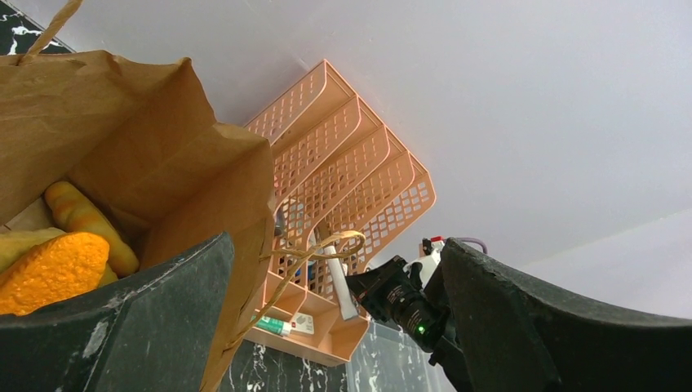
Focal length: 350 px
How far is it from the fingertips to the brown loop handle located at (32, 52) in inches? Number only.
7.4
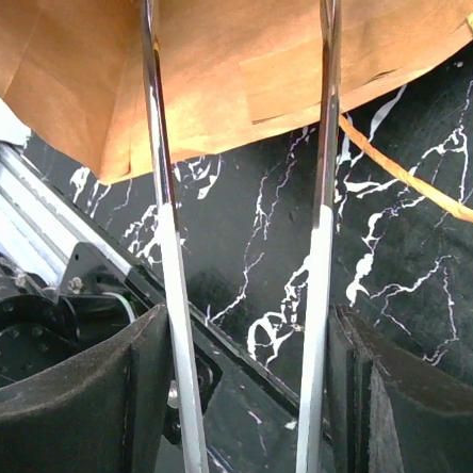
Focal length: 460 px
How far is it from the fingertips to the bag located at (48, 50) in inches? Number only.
7.4
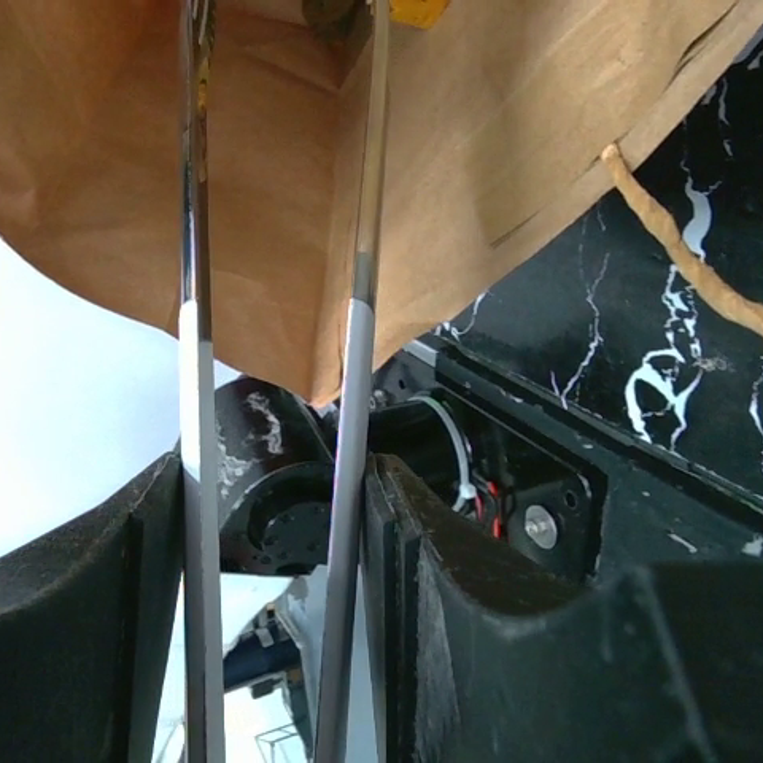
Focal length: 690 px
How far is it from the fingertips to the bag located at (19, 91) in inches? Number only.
7.5
